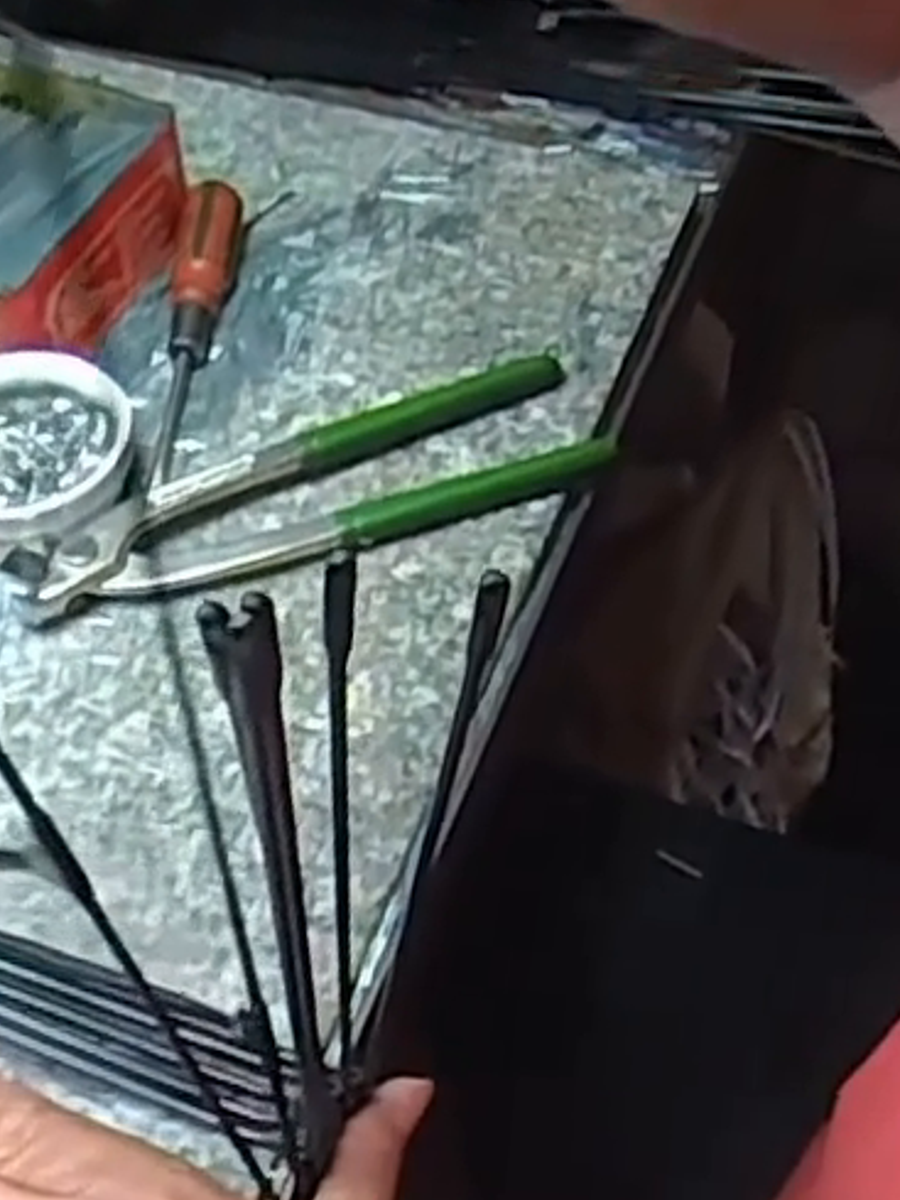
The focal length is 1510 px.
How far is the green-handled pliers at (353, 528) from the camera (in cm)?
49.8
